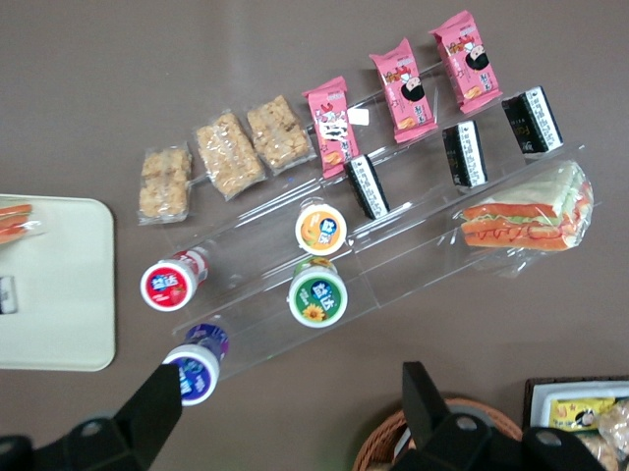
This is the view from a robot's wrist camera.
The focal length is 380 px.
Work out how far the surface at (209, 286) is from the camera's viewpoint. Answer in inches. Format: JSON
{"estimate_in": 22.8}
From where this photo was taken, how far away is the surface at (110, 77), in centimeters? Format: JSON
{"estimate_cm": 53.7}
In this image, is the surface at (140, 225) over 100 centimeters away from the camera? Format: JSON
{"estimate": false}
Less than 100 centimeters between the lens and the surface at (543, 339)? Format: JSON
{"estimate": true}
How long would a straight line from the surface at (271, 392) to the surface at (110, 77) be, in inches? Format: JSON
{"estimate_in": 21.0}
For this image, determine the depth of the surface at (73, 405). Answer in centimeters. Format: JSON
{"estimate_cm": 59.5}
